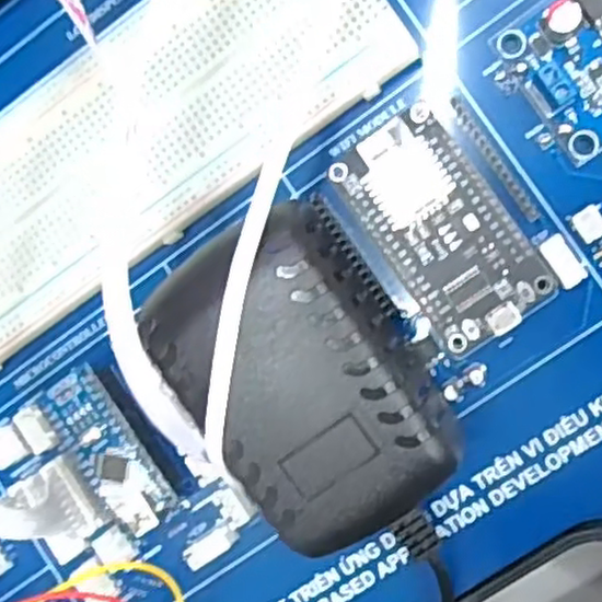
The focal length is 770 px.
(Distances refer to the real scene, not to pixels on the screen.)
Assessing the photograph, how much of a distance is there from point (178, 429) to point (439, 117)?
0.316 feet

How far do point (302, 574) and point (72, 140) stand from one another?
134mm

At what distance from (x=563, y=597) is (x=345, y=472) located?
0.354 ft

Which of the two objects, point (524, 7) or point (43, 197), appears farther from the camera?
point (43, 197)

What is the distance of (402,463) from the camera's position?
177 mm

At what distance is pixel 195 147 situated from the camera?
0.678ft

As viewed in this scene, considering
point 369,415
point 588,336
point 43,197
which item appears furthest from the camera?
point 43,197

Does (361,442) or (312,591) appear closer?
(361,442)

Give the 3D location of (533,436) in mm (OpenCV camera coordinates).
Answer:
(61, 35, 201)

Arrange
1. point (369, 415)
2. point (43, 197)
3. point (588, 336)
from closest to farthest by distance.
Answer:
point (369, 415), point (588, 336), point (43, 197)

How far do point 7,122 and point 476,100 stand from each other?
127 mm

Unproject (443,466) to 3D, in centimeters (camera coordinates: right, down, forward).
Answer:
(3.4, 3.9, 18.2)

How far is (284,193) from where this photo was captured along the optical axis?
209 mm

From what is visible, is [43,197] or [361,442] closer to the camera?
[361,442]

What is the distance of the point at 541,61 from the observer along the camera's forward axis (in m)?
0.19

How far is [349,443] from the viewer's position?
0.18 m

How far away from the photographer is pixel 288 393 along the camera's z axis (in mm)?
177

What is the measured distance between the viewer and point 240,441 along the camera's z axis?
0.18 m

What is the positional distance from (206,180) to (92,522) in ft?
0.33

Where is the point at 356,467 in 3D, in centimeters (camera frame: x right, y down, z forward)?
(1.3, 3.8, 17.7)

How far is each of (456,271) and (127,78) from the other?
10.1cm

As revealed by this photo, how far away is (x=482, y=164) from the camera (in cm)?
18.8

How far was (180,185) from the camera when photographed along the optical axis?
0.21 m
